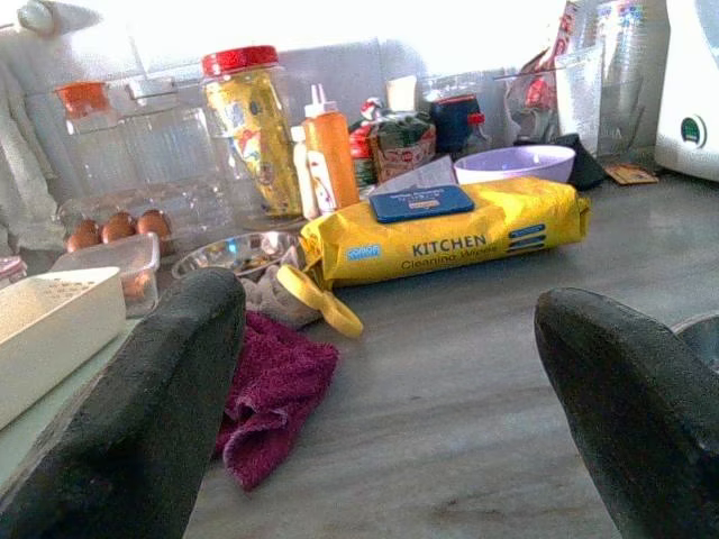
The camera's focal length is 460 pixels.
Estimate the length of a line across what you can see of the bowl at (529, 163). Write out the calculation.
Physical size ≈ 14.2 cm
Edge pixels: (455, 165), (572, 163)
Size in pixels = √((572 - 455)² + (165 - 163)²) = 117 px
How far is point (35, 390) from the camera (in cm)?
28.9
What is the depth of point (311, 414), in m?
0.269
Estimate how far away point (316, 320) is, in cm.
37.1
